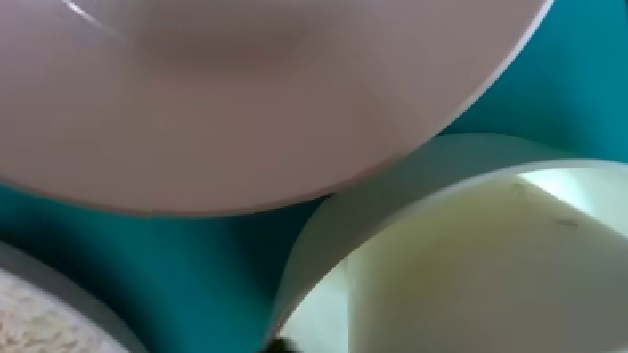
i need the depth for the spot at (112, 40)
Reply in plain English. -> Somewhere near 115 millimeters.
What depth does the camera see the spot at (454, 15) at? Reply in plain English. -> The camera is 92 millimeters from the spot at (454, 15).
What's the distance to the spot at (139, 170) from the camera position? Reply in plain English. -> The depth is 92 millimeters.
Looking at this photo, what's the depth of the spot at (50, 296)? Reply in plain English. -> 122 millimeters.
